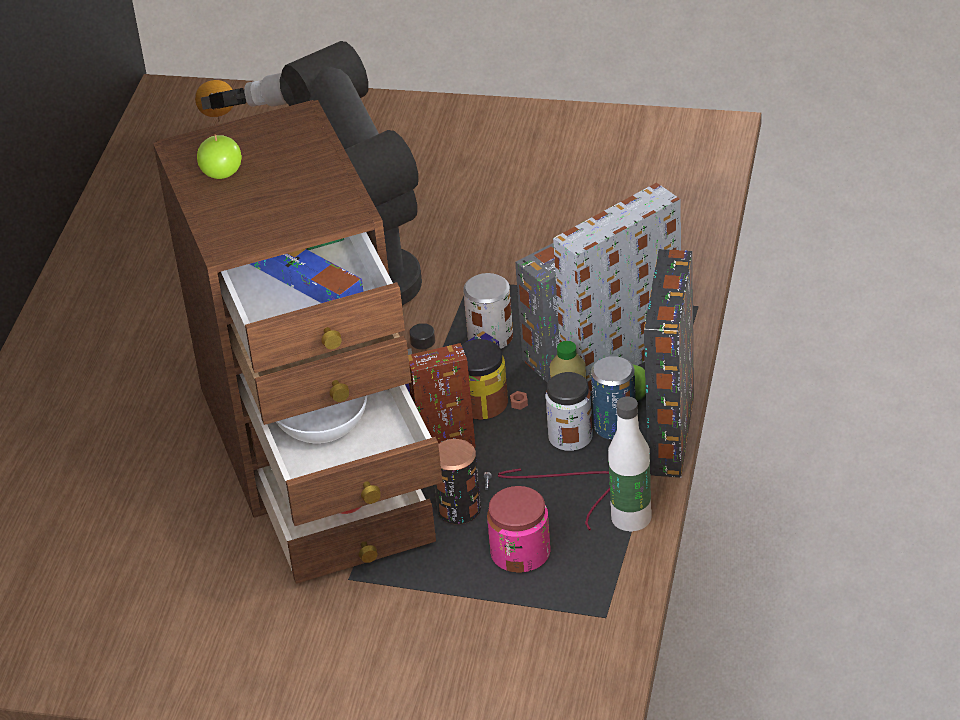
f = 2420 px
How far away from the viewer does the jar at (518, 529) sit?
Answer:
11.4 ft.
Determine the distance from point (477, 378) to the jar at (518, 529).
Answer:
1.1 ft.
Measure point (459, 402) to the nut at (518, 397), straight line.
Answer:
0.6 ft.
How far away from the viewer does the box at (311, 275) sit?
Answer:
11.2 ft.
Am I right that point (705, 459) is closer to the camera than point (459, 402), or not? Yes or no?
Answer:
No.
